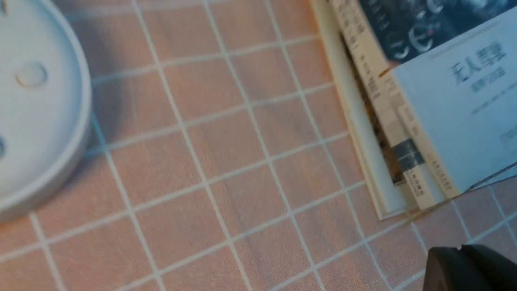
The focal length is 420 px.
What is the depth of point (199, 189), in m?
0.269
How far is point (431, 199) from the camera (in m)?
0.301
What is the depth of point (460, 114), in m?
0.287
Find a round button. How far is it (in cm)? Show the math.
Position in the image: (31, 74)
Edges: (19, 83), (44, 67)
Size in the image = sqrt((44 - 19)^2 + (83 - 67)^2) = 30 px
Actual size ≈ 1.4 cm
Distance = focal length * actual size / size in the image = 420 * 1.4 / 30 = 19.6 cm
